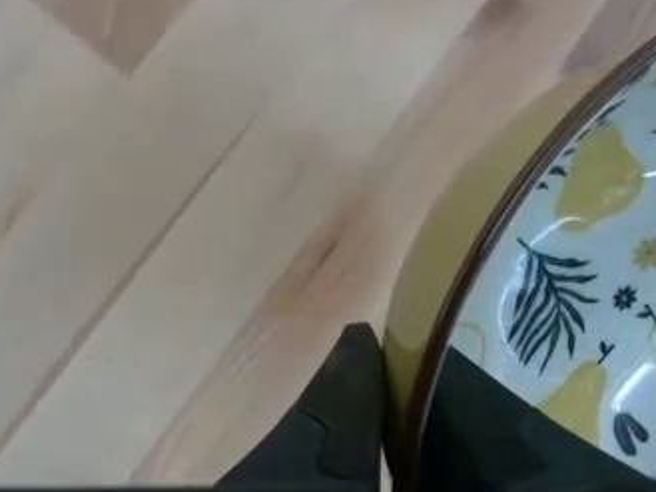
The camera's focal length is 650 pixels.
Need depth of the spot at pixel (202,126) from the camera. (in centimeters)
22.7

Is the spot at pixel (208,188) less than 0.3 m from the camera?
Yes

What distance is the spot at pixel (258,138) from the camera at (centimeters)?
23.3

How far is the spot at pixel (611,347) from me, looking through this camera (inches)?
5.2

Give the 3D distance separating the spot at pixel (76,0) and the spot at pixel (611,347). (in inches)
7.5

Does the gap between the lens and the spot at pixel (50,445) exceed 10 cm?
Yes

